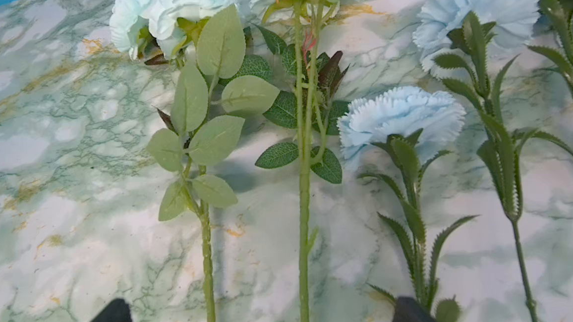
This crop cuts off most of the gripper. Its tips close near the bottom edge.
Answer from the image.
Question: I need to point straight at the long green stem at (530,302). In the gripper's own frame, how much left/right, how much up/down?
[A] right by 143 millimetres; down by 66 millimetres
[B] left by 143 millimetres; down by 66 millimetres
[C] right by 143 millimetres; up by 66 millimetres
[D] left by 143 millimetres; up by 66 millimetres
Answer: A

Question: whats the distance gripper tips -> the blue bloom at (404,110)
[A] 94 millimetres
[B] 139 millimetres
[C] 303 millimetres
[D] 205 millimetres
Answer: B

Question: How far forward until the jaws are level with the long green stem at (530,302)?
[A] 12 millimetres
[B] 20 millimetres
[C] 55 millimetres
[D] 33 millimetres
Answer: C

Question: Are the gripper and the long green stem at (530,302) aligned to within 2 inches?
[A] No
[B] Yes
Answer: A

